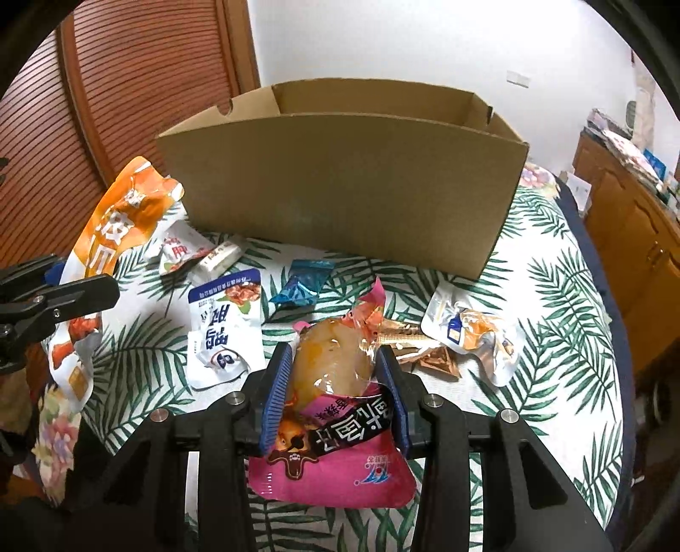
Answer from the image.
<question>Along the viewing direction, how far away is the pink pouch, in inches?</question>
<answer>From the viewpoint of this photo, the pink pouch is 3.6in away.</answer>
